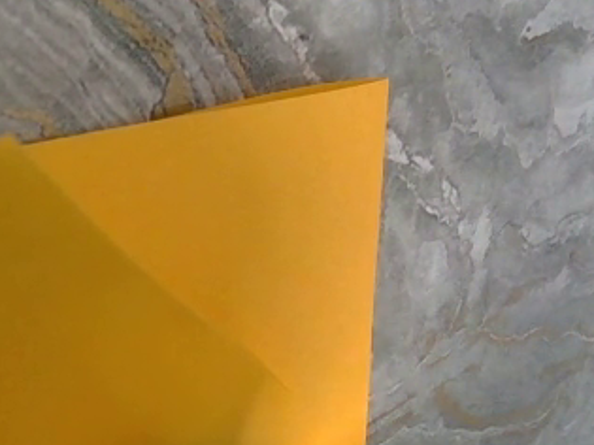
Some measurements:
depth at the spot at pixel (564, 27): 0.130 metres
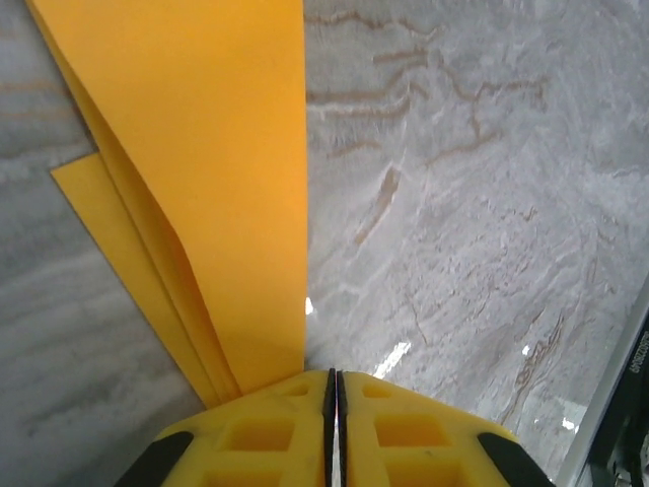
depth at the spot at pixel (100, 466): 0.066 metres
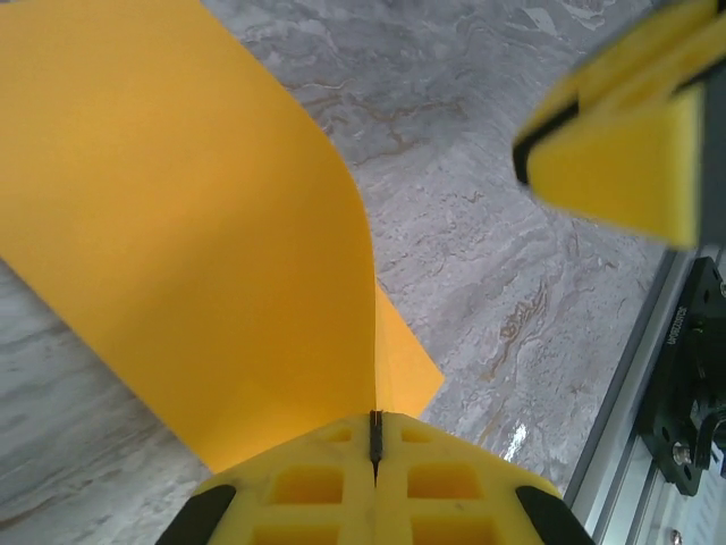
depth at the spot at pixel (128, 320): 0.127 metres
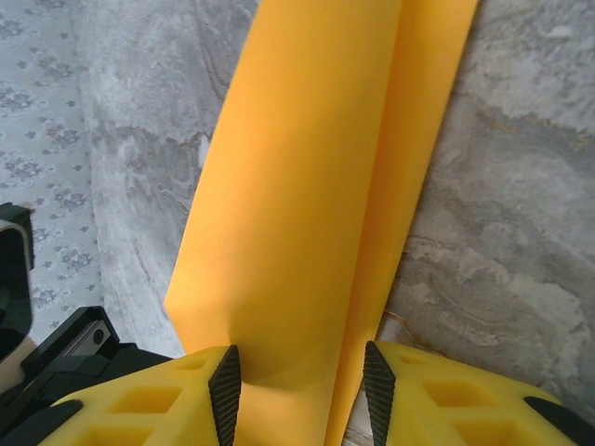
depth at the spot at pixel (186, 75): 0.202 metres
